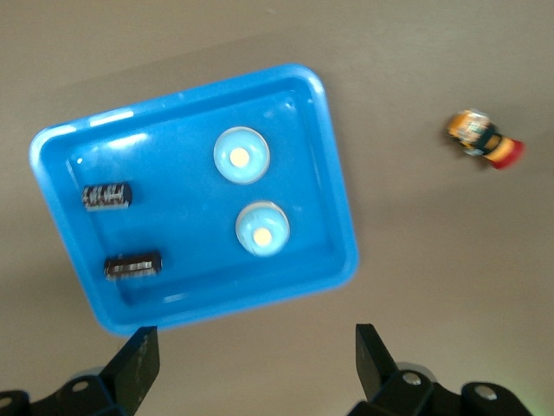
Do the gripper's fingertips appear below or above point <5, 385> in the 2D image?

In the 2D image, the gripper's fingertips are above point <5, 385>.

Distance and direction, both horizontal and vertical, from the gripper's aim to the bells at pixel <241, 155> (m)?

0.027 metres to the left and 0.094 metres up in the gripper's frame.

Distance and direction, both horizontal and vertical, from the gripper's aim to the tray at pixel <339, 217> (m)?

0.084 metres to the right and 0.024 metres up in the gripper's frame.

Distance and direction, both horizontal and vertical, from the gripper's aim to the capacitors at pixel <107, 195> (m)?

0.184 metres to the left and 0.050 metres up in the gripper's frame.

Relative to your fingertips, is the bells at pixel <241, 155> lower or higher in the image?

The bells at pixel <241, 155> is higher in the image.

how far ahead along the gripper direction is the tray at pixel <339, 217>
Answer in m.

About 0.232 metres along the axis.

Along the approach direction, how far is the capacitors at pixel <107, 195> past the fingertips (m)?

0.228 metres more.

